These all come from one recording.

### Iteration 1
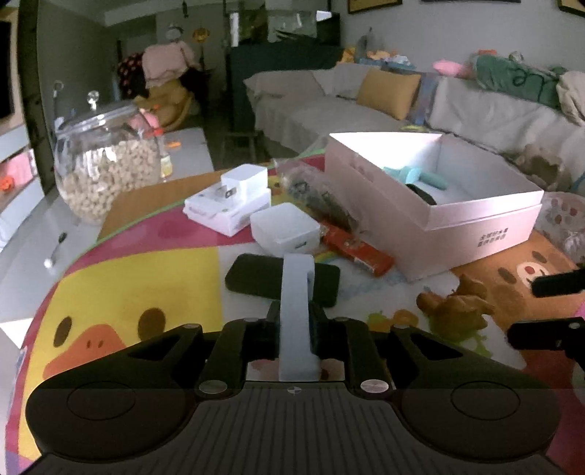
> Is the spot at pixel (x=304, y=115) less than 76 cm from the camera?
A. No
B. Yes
A. No
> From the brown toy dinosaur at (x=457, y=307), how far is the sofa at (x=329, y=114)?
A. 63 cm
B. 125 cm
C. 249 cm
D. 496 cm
B. 125 cm
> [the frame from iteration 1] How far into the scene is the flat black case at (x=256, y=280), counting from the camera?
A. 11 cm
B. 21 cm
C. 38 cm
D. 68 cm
B. 21 cm
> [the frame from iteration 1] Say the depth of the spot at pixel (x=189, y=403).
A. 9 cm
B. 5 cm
B. 5 cm

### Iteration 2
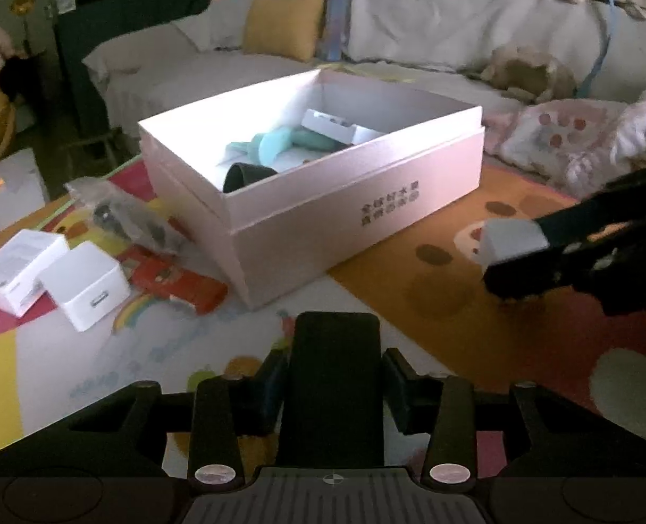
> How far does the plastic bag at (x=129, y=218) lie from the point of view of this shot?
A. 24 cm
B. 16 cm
A. 24 cm
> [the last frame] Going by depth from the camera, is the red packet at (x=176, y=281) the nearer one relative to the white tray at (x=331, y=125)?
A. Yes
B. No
A. Yes
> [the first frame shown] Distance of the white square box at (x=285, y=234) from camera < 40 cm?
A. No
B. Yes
B. Yes
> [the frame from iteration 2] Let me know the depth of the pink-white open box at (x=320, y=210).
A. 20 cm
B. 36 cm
A. 20 cm
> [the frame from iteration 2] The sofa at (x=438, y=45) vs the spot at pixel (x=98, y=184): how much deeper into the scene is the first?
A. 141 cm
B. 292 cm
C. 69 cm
C. 69 cm
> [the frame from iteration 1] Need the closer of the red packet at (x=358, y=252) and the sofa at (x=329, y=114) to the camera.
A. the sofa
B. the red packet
B. the red packet
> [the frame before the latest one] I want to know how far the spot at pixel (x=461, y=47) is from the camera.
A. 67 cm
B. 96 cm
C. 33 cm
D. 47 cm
B. 96 cm
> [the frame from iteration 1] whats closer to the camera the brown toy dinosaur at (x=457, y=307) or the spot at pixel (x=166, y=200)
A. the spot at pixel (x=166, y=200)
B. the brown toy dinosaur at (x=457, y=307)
B. the brown toy dinosaur at (x=457, y=307)
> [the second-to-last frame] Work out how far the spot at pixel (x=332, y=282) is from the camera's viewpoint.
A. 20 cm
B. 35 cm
A. 20 cm
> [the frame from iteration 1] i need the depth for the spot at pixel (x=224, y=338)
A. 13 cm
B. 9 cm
B. 9 cm
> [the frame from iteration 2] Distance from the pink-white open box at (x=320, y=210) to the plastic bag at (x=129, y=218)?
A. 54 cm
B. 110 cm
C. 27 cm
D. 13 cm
D. 13 cm
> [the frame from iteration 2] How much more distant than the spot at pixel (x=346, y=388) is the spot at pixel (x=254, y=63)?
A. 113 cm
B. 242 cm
A. 113 cm
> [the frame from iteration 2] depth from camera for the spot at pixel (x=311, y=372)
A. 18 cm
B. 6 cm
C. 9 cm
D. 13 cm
D. 13 cm
